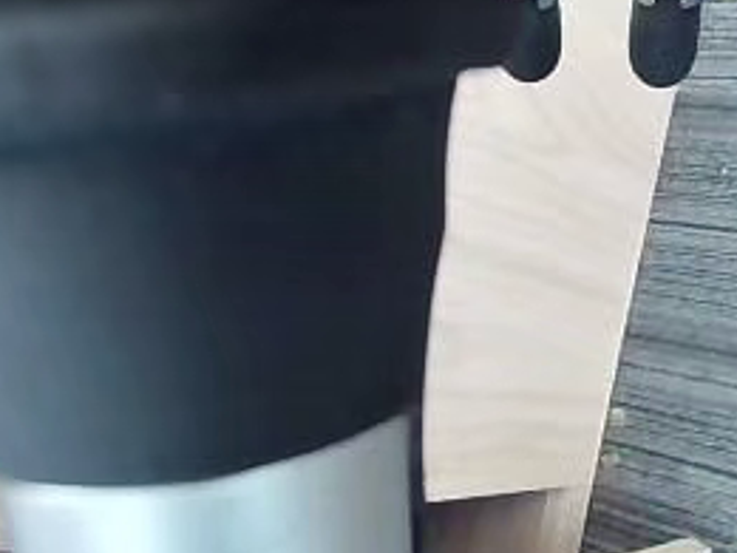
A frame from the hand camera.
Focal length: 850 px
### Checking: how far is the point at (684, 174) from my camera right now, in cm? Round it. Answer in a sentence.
The point at (684, 174) has a depth from the camera of 66 cm.

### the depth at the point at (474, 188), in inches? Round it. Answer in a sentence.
Seen from the camera, the point at (474, 188) lies at a depth of 19 in.

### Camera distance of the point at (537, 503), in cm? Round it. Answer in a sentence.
In camera coordinates, the point at (537, 503) has a depth of 65 cm.

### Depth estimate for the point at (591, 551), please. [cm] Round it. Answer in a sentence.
From where the picture was taken, the point at (591, 551) is about 66 cm away.

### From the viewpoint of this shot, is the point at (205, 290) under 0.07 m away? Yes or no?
Yes.

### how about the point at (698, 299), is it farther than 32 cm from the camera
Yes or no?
Yes.

